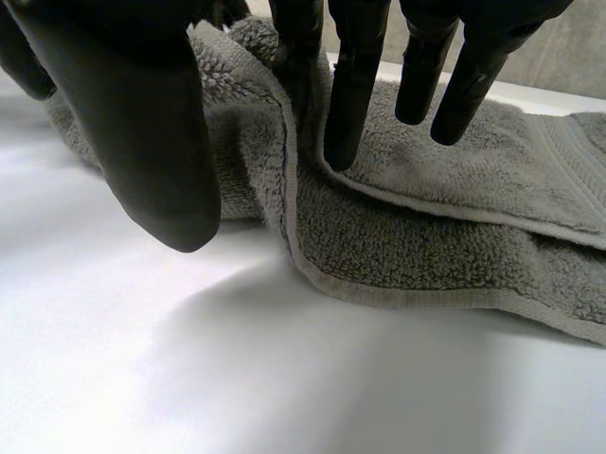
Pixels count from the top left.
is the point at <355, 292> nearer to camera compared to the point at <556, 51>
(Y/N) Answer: Y
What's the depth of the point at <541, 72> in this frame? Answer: approximately 59.5 cm
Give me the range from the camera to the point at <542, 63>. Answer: approximately 59.0 cm
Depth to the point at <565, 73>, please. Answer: approximately 57.3 cm
